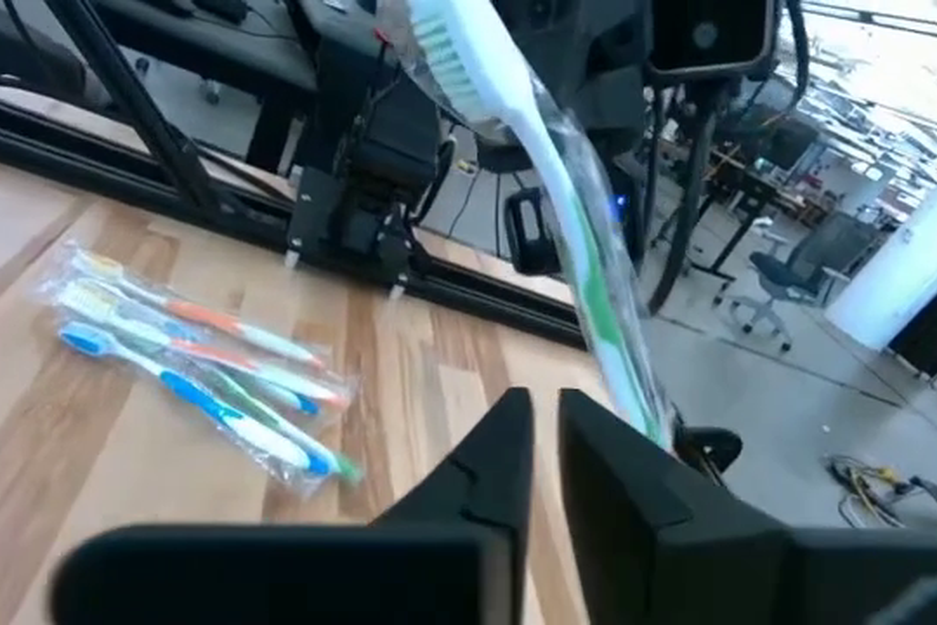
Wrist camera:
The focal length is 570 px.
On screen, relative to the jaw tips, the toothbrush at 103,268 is higher.
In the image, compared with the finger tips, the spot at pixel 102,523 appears lower.
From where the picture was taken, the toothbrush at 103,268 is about 40.8 cm away.
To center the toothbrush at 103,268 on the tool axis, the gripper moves 29.3 cm to the left and 5.7 cm down.
